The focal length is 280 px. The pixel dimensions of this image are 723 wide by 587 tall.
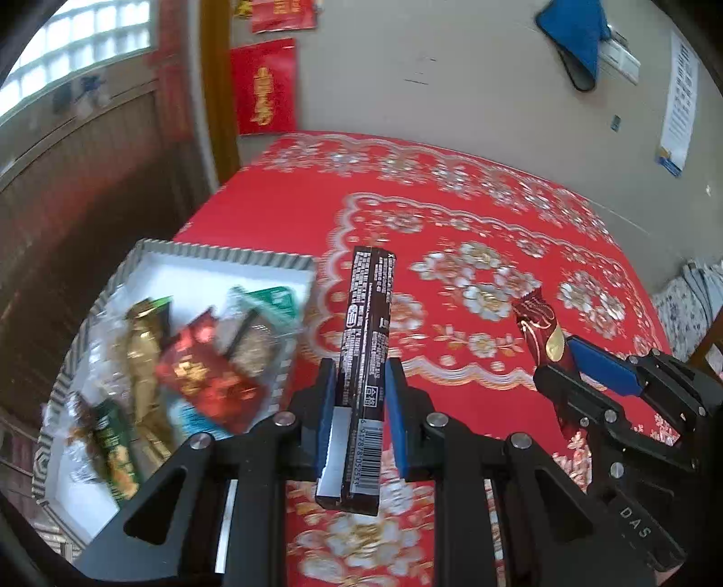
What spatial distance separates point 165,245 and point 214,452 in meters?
0.275

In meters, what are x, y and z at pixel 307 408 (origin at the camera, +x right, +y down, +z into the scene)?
(-0.017, 0.038, 0.088)

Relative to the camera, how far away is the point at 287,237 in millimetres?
321

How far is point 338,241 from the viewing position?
12.65 inches

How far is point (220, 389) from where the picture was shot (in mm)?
158

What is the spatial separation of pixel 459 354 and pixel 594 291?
292 millimetres

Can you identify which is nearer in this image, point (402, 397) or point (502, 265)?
point (402, 397)

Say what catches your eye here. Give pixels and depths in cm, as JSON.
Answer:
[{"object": "long dark snack stick", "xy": [368, 343], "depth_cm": 13.3}, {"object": "striped snack tray", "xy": [226, 255], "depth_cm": 25.2}, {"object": "flowered tablecloth", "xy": [520, 217], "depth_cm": 41.4}]

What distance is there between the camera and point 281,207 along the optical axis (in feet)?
1.184

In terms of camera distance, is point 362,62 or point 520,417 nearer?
point 520,417

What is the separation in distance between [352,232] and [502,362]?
0.226 m

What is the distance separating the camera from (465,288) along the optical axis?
290 millimetres

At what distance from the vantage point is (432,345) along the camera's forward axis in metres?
0.242

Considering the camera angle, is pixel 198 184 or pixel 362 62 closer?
pixel 362 62

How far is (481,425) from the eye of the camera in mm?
196

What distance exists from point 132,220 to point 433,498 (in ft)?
2.112

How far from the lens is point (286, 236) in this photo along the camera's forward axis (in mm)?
322

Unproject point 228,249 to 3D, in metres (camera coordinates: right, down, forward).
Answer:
(-0.126, -0.047, 0.246)
